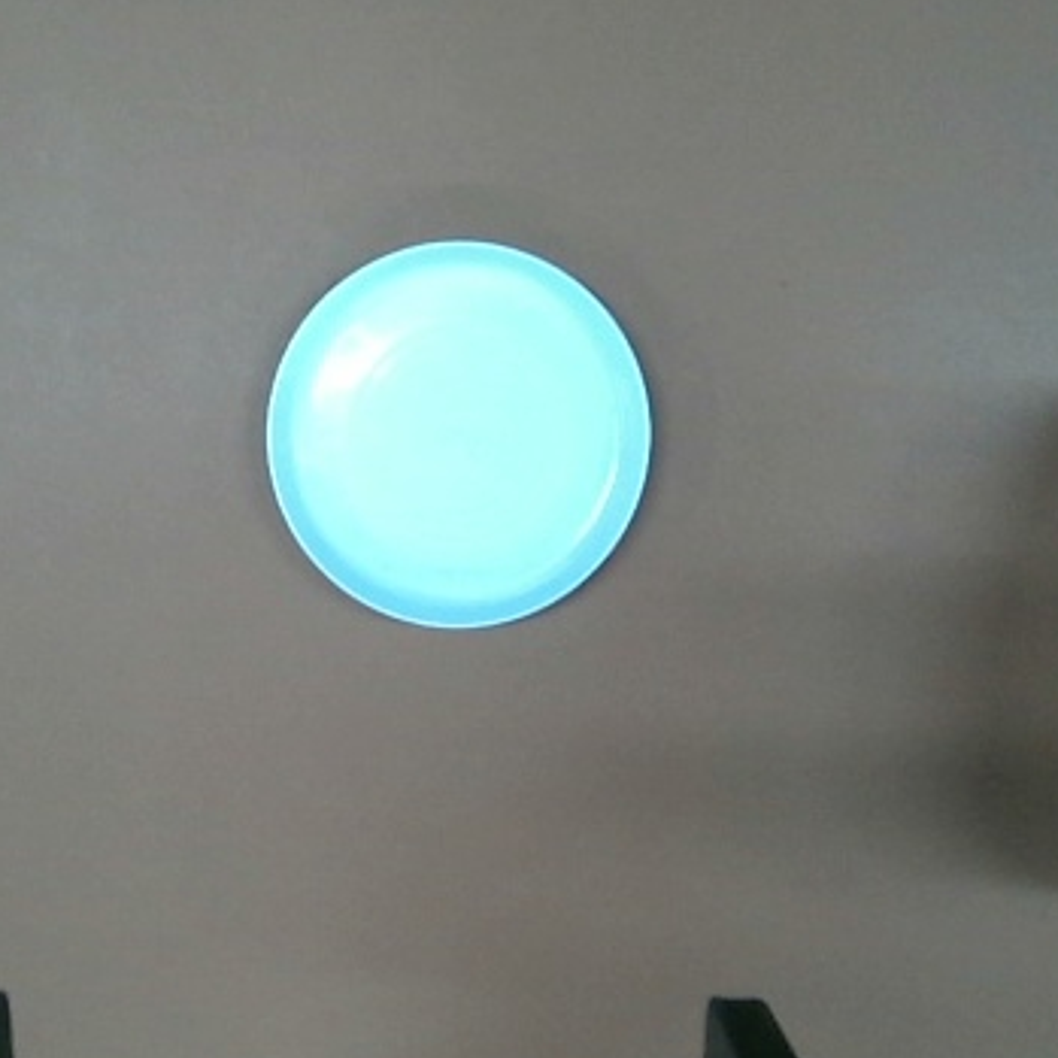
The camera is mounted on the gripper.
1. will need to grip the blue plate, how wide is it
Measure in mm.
Best guess: 186 millimetres.
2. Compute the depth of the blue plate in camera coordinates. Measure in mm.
Depth: 579 millimetres.
